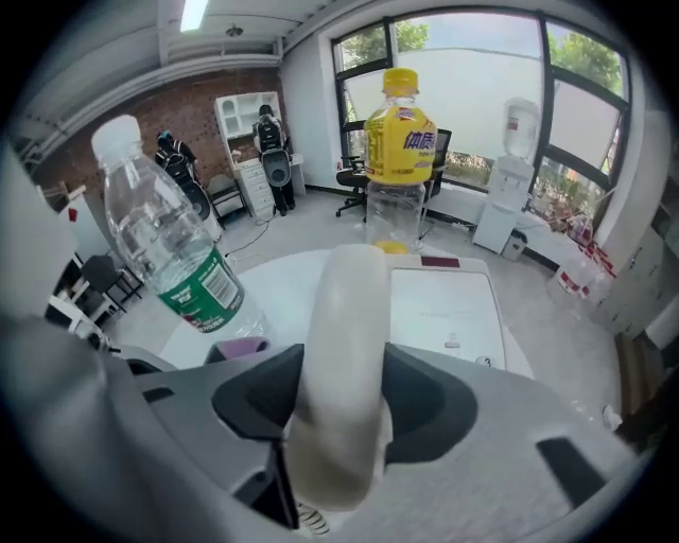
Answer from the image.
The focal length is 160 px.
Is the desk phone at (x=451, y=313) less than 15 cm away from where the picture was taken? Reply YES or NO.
YES
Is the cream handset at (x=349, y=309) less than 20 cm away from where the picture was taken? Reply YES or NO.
YES
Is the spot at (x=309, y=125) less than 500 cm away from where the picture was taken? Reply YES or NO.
YES
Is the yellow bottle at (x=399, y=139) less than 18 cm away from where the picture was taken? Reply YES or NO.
YES
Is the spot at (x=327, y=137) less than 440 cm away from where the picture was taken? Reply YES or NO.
YES
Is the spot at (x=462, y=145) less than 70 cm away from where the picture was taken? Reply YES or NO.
NO
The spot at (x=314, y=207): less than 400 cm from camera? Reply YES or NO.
YES
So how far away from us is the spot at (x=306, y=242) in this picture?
162 cm
